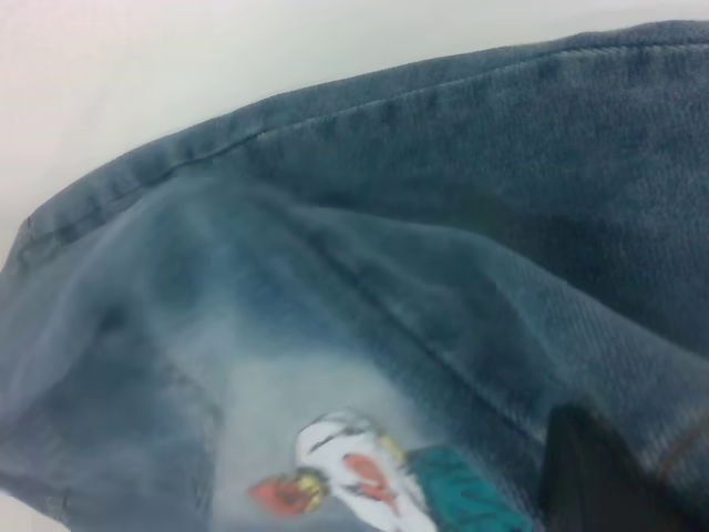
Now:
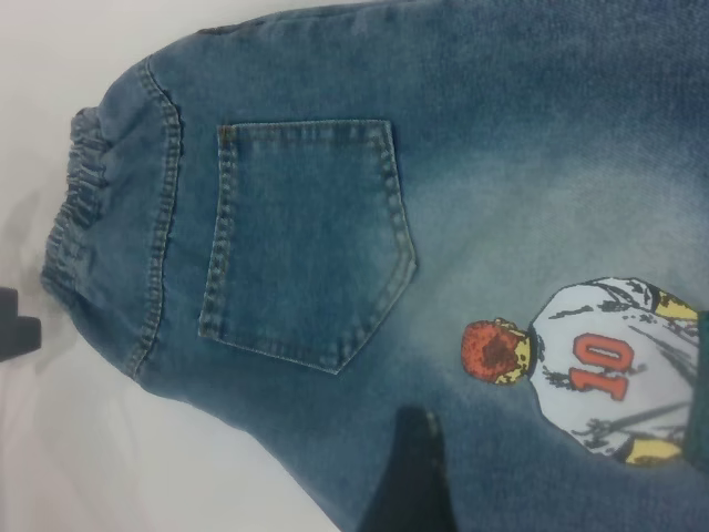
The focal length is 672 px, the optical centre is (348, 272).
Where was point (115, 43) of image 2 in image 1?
out of view
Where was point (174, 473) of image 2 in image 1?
out of view
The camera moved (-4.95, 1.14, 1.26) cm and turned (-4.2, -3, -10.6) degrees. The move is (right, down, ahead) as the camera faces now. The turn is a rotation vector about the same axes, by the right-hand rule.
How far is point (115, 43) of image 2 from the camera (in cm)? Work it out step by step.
Match in image 1: out of view, so can't triangulate
Estimated depth ≈ 45.9 cm
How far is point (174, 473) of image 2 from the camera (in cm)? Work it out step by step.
Match in image 1: out of view, so can't triangulate
Estimated depth ≈ 40.7 cm
